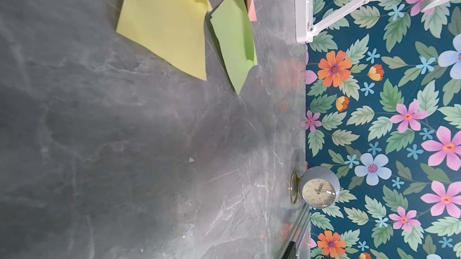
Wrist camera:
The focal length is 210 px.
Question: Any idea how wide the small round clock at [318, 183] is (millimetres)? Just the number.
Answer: 87

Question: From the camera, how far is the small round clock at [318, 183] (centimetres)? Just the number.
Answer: 45.7

